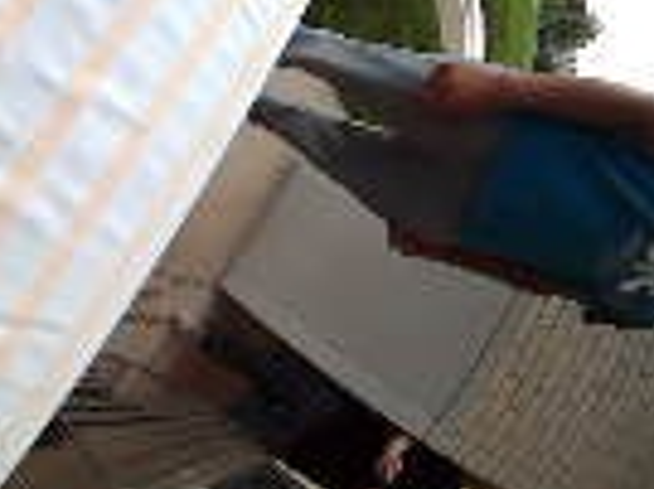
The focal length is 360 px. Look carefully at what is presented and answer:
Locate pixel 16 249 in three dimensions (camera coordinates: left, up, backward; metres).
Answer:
(0.202, -0.022, -0.196)

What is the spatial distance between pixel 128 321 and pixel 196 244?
1.451 feet

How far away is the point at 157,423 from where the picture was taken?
2.332ft

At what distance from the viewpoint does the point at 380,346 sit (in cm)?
161.9

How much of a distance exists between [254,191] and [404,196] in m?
1.022

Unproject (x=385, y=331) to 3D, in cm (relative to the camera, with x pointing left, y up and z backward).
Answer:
(-24.6, -36.2, -162.4)

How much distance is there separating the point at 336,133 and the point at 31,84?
2.783 ft

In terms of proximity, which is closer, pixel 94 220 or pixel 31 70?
pixel 31 70

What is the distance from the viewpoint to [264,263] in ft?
6.002

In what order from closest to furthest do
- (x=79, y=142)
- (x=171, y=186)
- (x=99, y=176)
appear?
1. (x=79, y=142)
2. (x=99, y=176)
3. (x=171, y=186)

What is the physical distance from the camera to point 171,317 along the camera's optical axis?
1.690 meters

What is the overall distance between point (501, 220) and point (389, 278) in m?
0.964

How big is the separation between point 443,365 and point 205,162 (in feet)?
4.853

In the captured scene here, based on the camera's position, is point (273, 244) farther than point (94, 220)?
Yes

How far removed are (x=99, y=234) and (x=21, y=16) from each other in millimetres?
175

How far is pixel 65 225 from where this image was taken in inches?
8.65

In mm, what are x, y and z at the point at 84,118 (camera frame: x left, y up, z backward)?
(153, 72, -189)

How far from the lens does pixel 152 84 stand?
0.724 feet

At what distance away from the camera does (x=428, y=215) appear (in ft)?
2.631

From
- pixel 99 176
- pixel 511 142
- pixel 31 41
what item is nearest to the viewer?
pixel 31 41

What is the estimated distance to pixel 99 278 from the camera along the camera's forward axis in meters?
0.274

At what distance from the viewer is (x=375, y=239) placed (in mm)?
1697

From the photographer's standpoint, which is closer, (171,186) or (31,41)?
(31,41)
